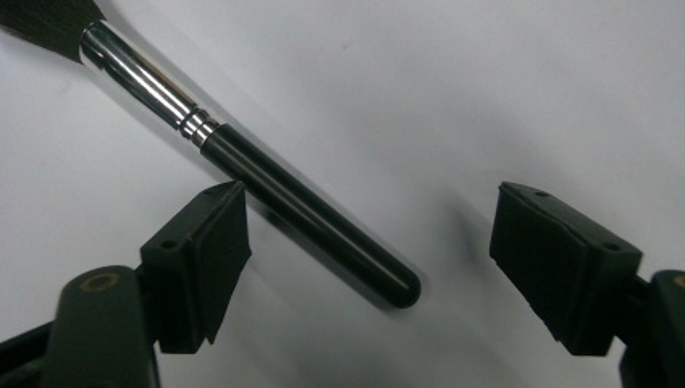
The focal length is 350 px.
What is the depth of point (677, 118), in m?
0.114
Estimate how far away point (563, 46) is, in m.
0.115
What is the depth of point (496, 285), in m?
0.110
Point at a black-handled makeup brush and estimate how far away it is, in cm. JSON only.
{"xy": [63, 25], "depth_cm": 9.6}
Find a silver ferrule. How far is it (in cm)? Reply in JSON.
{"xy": [110, 54], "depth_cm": 9.6}
